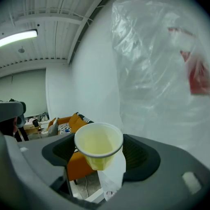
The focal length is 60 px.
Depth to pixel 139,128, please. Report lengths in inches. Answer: About 16.9 inches from the camera.
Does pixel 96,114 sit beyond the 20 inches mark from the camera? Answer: yes
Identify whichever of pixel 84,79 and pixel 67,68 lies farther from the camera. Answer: I think pixel 67,68.
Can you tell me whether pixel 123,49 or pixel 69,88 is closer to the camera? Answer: It looks like pixel 123,49 is nearer.
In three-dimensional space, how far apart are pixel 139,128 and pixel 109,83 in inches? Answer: About 19.4 inches apart.
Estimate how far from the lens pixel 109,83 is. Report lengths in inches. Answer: Its depth is about 24.6 inches.
